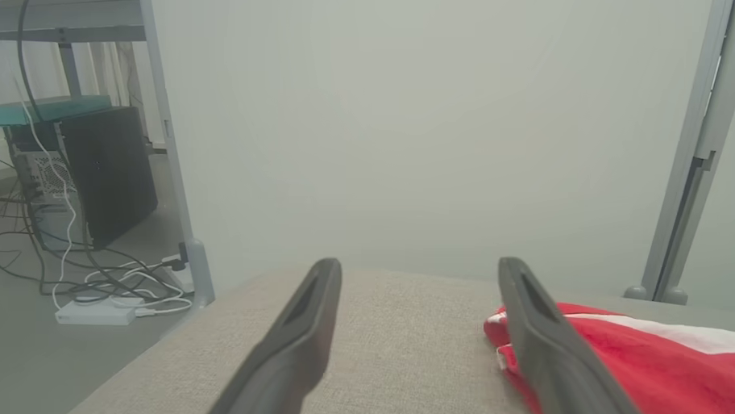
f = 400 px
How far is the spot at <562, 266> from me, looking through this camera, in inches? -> about 27.3 inches
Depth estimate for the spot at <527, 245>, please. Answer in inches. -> about 27.7 inches
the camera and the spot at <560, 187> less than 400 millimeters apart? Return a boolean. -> false
